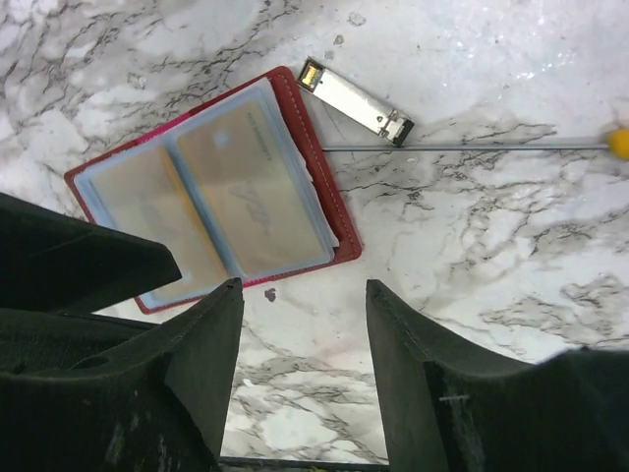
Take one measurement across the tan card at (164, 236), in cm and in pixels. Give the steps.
True size ~ 8.7 cm
Endpoints: (126, 161), (192, 292)
Apparent size = sqrt((192 - 126)**2 + (292 - 161)**2) = 147 px
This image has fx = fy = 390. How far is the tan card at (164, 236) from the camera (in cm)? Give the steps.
Depth = focal length * true size / apparent size = 390 * 8.7 / 147 = 23.1 cm
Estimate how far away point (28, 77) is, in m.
0.222
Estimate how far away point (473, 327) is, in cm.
21.2
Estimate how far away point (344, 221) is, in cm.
20.4
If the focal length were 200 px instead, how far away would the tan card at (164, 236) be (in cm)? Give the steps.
Depth = focal length * true size / apparent size = 200 * 8.7 / 147 = 11.8 cm
